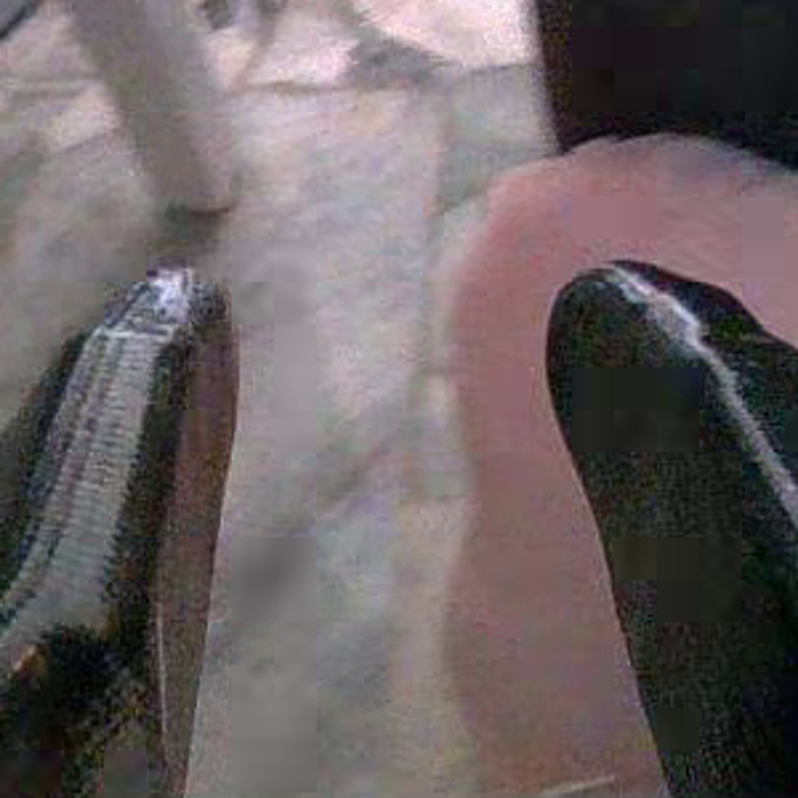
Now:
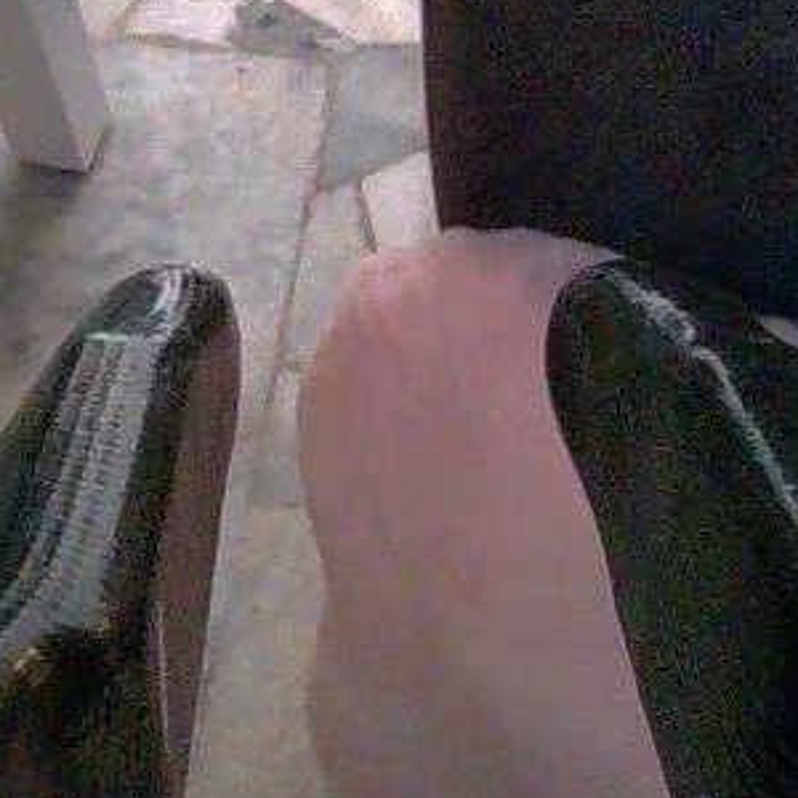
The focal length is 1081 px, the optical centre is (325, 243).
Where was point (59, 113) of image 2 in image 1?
[198, 158]
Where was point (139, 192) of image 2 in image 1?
[276, 225]
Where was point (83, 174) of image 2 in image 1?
[223, 213]
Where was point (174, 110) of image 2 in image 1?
[301, 148]
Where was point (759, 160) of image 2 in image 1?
out of view
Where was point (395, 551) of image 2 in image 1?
[550, 471]
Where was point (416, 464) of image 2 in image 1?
hidden
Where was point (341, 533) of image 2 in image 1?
[499, 463]
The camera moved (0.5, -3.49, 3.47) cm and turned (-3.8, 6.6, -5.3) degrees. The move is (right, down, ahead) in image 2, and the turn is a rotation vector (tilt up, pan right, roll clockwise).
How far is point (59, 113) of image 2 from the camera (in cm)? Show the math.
Same point in image 1: (198, 158)
Lens distortion: small
Without the rotation = (198, 158) rotated by (3.8, -6.6, 5.3) degrees = (80, 65)
Parallax in y = 65 - 113 = -48 px
Pixels from centre = 65 - 243 = -178 px
Depth = (focal length * move down - pixels from centre * move ahead) / parallax = (1081 * (-3.49) - (-178) * 3.47) / (-48) = (-3772.69 - (-617.66)) / (-48) = -3155.03 / (-48) = 65.7 cm
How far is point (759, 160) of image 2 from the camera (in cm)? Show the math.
Same point in image 1: out of view, so can't triangulate
Depth by eye: about 27.2 cm
